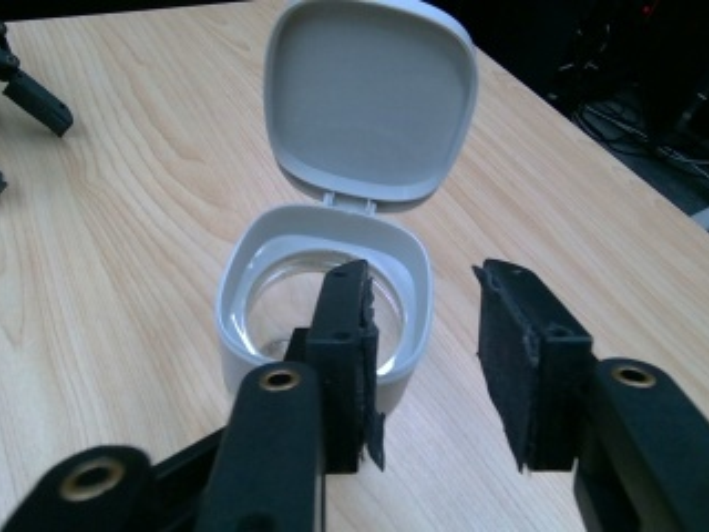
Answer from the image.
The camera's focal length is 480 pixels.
- Work out whether the spot at pixel (74, 342) or the spot at pixel (271, 60) is the more distant one.
= spot at pixel (74, 342)
- What is the distance between the camera and the spot at pixel (532, 442), in inches? No need to be exact.
= 3
- For this image, determine the depth of the spot at pixel (153, 318). (Unit: inches) No need to be exact.
= 11
- Guess how far the spot at pixel (176, 213) is from the lens. (Unit: inches) No need to be exact.
= 13
- How far off is the spot at pixel (375, 176) from whoever took this picture, in inches? No need to be exact.
= 8
